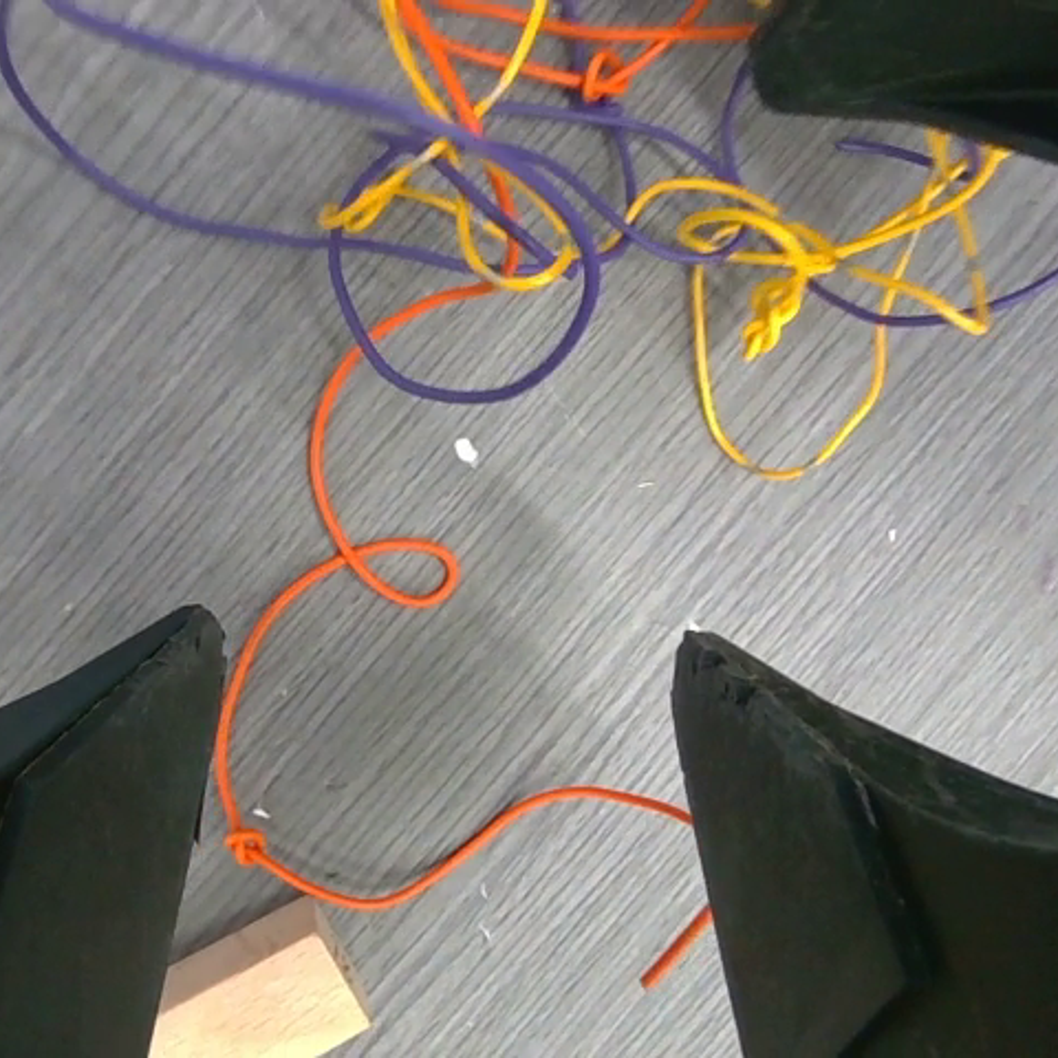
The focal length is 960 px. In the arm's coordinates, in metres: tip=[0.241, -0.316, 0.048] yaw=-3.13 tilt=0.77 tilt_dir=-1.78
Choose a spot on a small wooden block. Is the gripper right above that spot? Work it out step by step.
Small wooden block: at (261, 997)
Where the gripper would land: (407, 603)
Offset right in the picture ~ -0.030 m
Offset up in the picture ~ -0.072 m
Picture right, in the arm's axes = (cos(yaw), sin(yaw)) = (cos(-3.13), sin(-3.13)) = (-1.000, -0.012)
Picture up, in the arm's axes = (-sin(yaw), cos(yaw)) = (0.012, -1.000)
Move = offset right * picture right + offset up * picture up = -0.030 * (-1.000, -0.012) + (-0.072) * (0.012, -1.000) = (0.029, 0.072) m
Target = tip + move = (0.241, -0.316) + (0.029, 0.072) = (0.270, -0.244) m
Distance to move = sqrt(0.029**2 + 0.072**2) = 0.078 m
Lined up (within 0.02 m)? 0.078 >= 0.02, so no
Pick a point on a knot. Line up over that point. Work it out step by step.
Knot: at (247, 843)
Where the gripper would land: (407, 603)
Offset right in the picture ~ -0.032 m
Offset up in the picture ~ -0.047 m
Picture right, in the arm's axes = (cos(yaw), sin(yaw)) = (cos(-3.13), sin(-3.13)) = (-1.000, -0.012)
Picture up, in the arm's axes = (-sin(yaw), cos(yaw)) = (0.012, -1.000)
Move = offset right * picture right + offset up * picture up = -0.032 * (-1.000, -0.012) + (-0.047) * (0.012, -1.000) = (0.031, 0.047) m
Target = tip + move = (0.241, -0.316) + (0.031, 0.047) = (0.272, -0.269) m
Distance to move = sqrt(0.031**2 + 0.047**2) = 0.056 m
Already lined up (within 0.02 m)? 0.056 >= 0.02, so no
